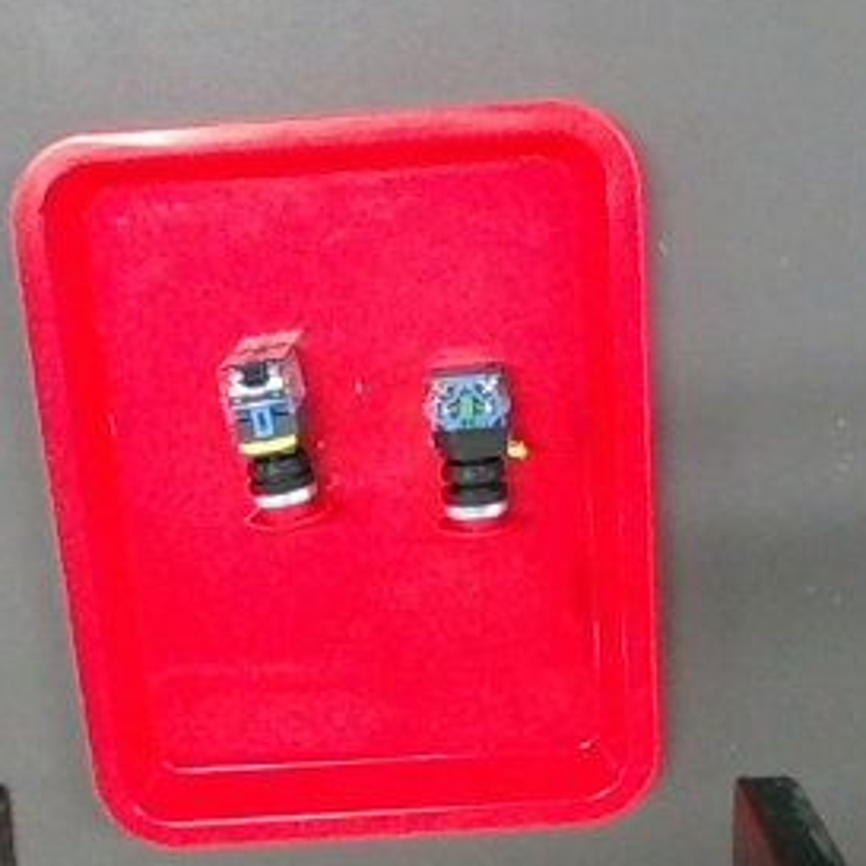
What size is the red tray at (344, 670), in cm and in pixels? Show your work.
Real size ≈ 33.2 cm
Opposite edges: (320, 120), (368, 832)
Size in the image = √((368 − 320)² + (832 − 120)²) = 714 px
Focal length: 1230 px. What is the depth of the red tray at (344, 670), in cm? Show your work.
Distance from the camera = focal length × real size ÷ size in the image = 1230 × 33.2 ÷ 714 = 57.2 cm
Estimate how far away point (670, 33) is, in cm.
52.4
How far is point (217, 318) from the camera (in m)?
0.552
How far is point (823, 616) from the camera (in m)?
0.585
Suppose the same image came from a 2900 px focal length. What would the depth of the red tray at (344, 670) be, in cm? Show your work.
Distance from the camera = focal length × real size ÷ size in the image = 2900 × 33.2 ÷ 714 = 134.8 cm
